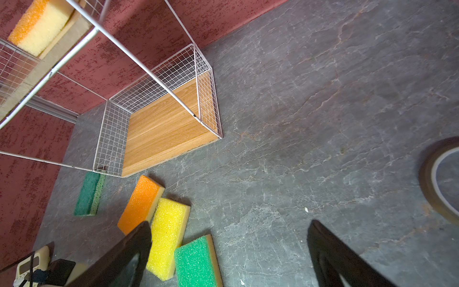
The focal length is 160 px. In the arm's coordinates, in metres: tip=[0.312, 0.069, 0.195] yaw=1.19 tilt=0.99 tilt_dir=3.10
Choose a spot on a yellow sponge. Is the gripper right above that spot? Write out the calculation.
Yellow sponge: at (172, 212)
Where the gripper would land: (280, 224)
Gap right in the picture ≈ -0.195 m
Gap up in the picture ≈ 0.019 m
Picture right, in the arm's axes = (cos(yaw), sin(yaw)) = (cos(1.19), sin(1.19)) = (0.372, 0.928)
Picture up, in the arm's axes = (-sin(yaw), cos(yaw)) = (-0.928, 0.372)
Move = gap right × picture right + gap up × picture up = -0.195 × (0.372, 0.928) + 0.019 × (-0.928, 0.372) = (-0.090, -0.174) m
Target = tip + move = (0.312, 0.069) + (-0.090, -0.174) = (0.222, -0.105) m
Distance to move = √((-0.090)² + (-0.174)²) = 0.196 m
Lined up (within 0.02 m)? 0.196 ≥ 0.02, so no
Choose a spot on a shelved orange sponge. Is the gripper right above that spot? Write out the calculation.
Shelved orange sponge: at (139, 210)
Where the gripper would land: (280, 224)
Gap right in the picture ≈ -0.292 m
Gap up in the picture ≈ 0.024 m
Picture right, in the arm's axes = (cos(yaw), sin(yaw)) = (cos(1.19), sin(1.19)) = (0.372, 0.928)
Picture up, in the arm's axes = (-sin(yaw), cos(yaw)) = (-0.928, 0.372)
Move = gap right × picture right + gap up × picture up = -0.292 × (0.372, 0.928) + 0.024 × (-0.928, 0.372) = (-0.131, -0.262) m
Target = tip + move = (0.312, 0.069) + (-0.131, -0.262) = (0.181, -0.193) m
Distance to move = √((-0.131)² + (-0.262)²) = 0.293 m
Lined up (within 0.02 m)? 0.293 ≥ 0.02, so no
